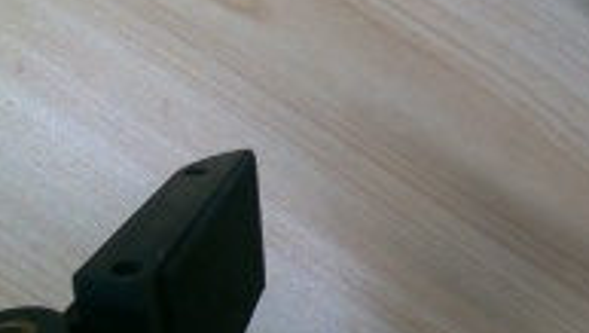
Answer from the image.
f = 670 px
Comparing the spot at <22, 4> and the spot at <471, 294>, the more distant object is the spot at <22, 4>.
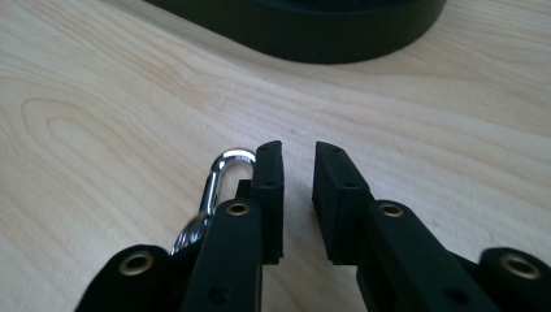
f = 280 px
Comparing the spot at <109, 144> and the spot at <324, 233>, the more distant object is the spot at <109, 144>.
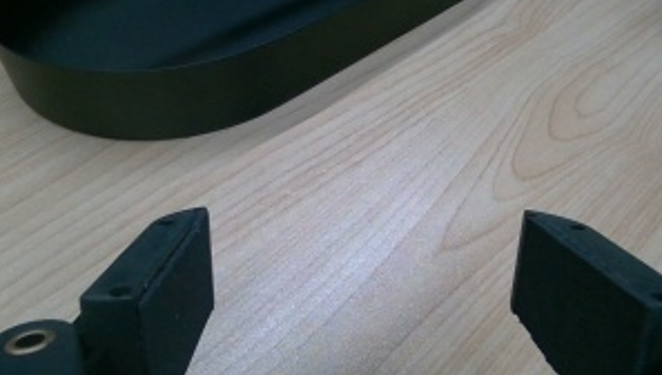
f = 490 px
Comparing the spot at <482, 41> and the spot at <27, 213>, the more distant object is the spot at <482, 41>.
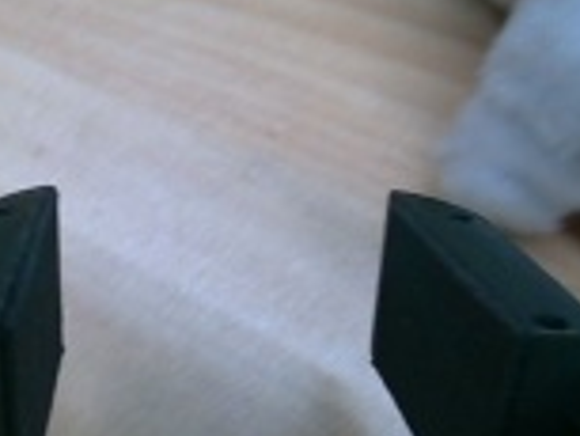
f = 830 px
Comparing the spot at <66, 115> and the spot at <570, 335>, the more distant object is the spot at <66, 115>.
